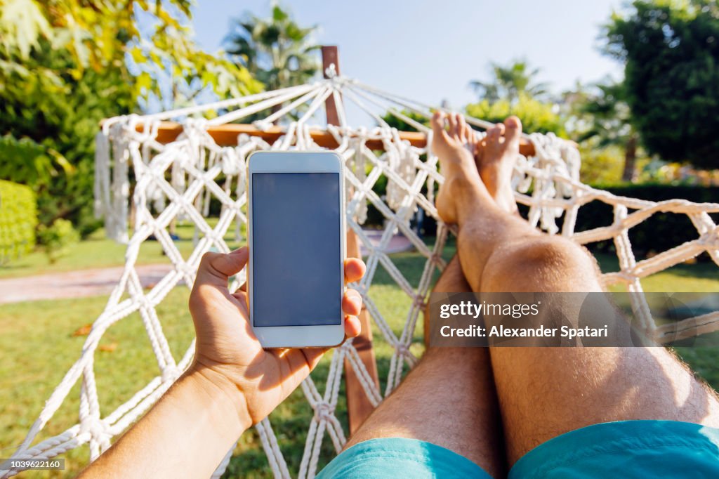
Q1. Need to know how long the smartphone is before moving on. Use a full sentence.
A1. Physically, the smartphone is about 15.8 cm in length.

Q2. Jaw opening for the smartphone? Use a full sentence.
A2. The width across the smartphone works out to 7.6 cm.

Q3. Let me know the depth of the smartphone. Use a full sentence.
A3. The camera is separated from the smartphone by 42.2 cm.

